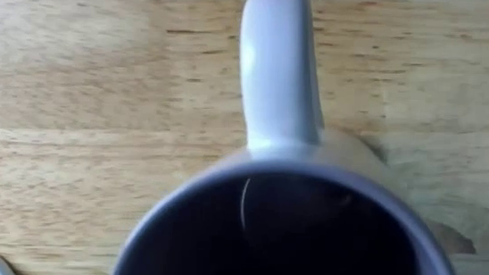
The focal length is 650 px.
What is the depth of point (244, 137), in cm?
26.8
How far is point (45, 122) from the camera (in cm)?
27.2
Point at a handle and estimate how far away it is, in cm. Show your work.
Location: (276, 66)
Edges: (240, 73), (315, 65)
Span in pixels = √((315 − 240)² + (73 − 65)²) = 75 px
True span ≈ 1.9 cm
Depth = focal length × true span ÷ span in pixels = 650 × 1.9 ÷ 75 = 16.5 cm
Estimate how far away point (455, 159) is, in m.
0.264
